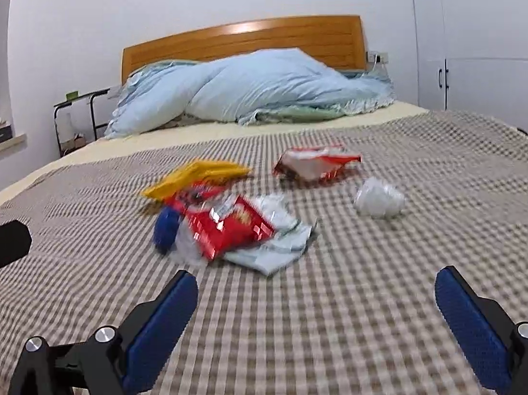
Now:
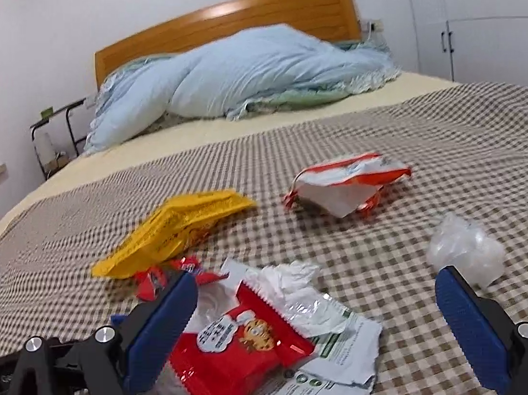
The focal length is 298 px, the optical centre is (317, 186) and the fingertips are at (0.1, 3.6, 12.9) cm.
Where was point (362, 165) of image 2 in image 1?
[327, 150]
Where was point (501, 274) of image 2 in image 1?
[399, 212]
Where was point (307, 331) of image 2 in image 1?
[273, 224]
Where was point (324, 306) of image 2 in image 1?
[285, 215]
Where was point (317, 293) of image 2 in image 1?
[282, 208]
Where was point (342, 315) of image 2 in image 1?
[295, 221]
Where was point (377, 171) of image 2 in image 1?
[336, 155]
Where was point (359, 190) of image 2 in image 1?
[323, 166]
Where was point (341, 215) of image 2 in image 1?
[308, 179]
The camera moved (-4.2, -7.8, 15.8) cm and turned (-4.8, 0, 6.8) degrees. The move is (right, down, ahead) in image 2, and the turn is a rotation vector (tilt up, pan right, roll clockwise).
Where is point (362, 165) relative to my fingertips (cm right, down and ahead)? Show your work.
In image 1: (327, 150)
Lens distortion: small
With the camera's turn undone = (327, 150) rotated by (4.8, 0, -6.8) degrees = (321, 123)
Shift in y = 123 - 165 = -42 px
Pixels from centre = 123 - 186 = -63 px
Depth = (focal length · move down - pixels from centre · move ahead) / shift = (298 · (-7.8) - (-63) · 15.8) / (-42) = (-2324.4 - (-995.4)) / (-42) = -1329 / (-42) = 31.6 cm
Right of the camera = (x - centre x) · depth / focal length = (362 - 317) · 31.6 / 298 = 4.8 cm
Down from the camera = (y - centre y) · depth / focal length = (165 - 186) · 31.6 / 298 = -2.2 cm
From the fingertips = (right, down, depth) - fingertips = (4.8, -2.2, 31.6) - (0.1, 3.6, 12.9) = (4.7, -5.8, 18.7) cm
Between the fingers? no
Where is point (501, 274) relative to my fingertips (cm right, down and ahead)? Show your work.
In image 1: (399, 212)
Lens distortion: too large to triangulate
Depth ≈ 18.7 cm
Right of the camera ≈ 14.0 cm
Down from the camera ≈ 6.7 cm
From the fingertips = (right, down, depth) - fingertips = (14.0, 6.7, 18.7) - (0.1, 3.6, 12.9) = (13.9, 3.1, 5.8) cm
Between the fingers? no
